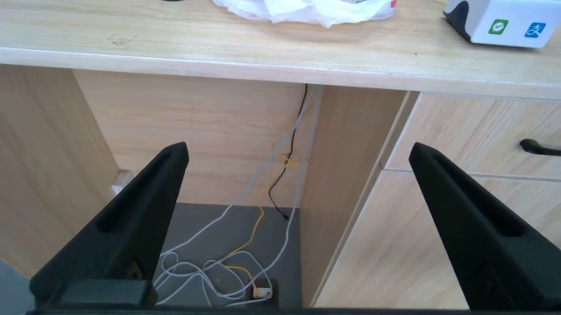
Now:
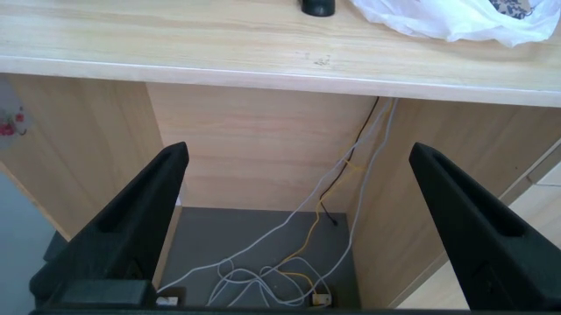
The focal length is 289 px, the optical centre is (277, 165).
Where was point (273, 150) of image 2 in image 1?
[213, 144]
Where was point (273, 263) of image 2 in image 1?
[218, 257]
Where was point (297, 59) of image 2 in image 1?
[100, 40]
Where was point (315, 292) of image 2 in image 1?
[254, 286]
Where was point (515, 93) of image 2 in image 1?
[313, 71]
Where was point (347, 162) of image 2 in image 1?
[288, 156]
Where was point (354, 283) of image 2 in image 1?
[297, 278]
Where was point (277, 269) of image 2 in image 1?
[221, 262]
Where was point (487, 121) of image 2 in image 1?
[362, 107]
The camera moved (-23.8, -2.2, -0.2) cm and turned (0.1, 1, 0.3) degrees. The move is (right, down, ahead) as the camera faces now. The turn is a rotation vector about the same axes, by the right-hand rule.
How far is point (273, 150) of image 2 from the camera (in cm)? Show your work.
In image 1: (213, 144)
Lens distortion: small
Without the rotation = (213, 144) rotated by (-0.1, -1, -0.3) degrees = (208, 145)
Parallax in x = 208 - 273 = -65 px
Pixels from centre = 208 - 277 = -69 px
Depth = (focal length · move right - pixels from centre · move ahead) / parallax = (289 · (-23.8) - (-69) · (-0.2)) / (-65) = (-6878.2 - 13.8) / (-65) = -6892 / (-65) = 106.0 cm
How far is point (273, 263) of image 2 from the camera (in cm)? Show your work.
In image 1: (218, 257)
Lens distortion: small
Without the rotation = (218, 257) rotated by (-0.1, -1, -0.3) degrees = (213, 258)
Parallax in x = 213 - 273 = -60 px
Pixels from centre = 213 - 277 = -64 px
Depth = (focal length · move right - pixels from centre · move ahead) / parallax = (289 · (-23.8) - (-64) · (-0.2)) / (-60) = (-6878.2 - 12.8) / (-60) = -6891 / (-60) = 114.8 cm
